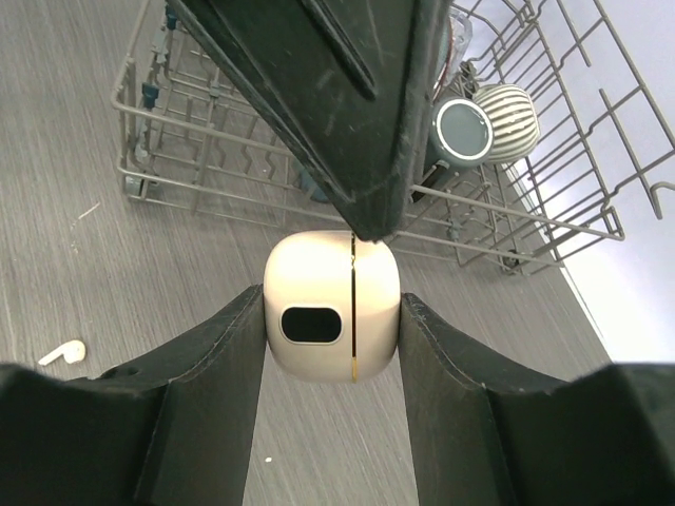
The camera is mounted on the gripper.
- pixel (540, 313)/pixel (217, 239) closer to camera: pixel (217, 239)
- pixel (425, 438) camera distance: 3.7in
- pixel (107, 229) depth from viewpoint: 15.1in
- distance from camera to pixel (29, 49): 16.8in
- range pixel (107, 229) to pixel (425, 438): 14.9in
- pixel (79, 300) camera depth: 13.7in
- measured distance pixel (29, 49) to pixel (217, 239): 11.1in
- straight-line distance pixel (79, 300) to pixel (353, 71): 13.8in
